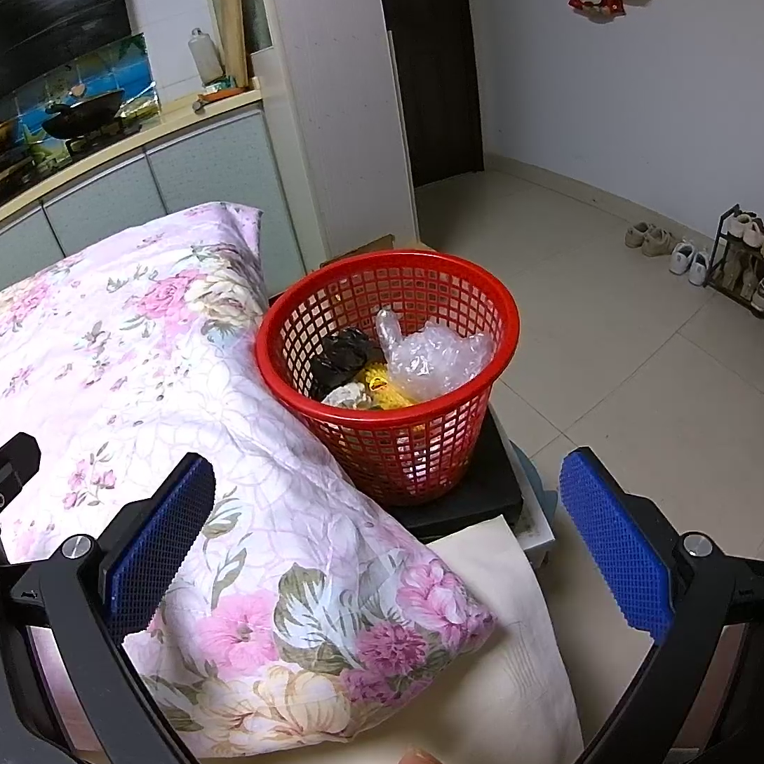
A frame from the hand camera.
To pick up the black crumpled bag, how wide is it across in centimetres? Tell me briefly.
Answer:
Approximately 6.6 cm.
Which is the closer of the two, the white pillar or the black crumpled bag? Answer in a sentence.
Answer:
The black crumpled bag is the nearer one.
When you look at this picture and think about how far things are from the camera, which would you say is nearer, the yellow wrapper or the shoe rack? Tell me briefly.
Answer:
Closer: the yellow wrapper
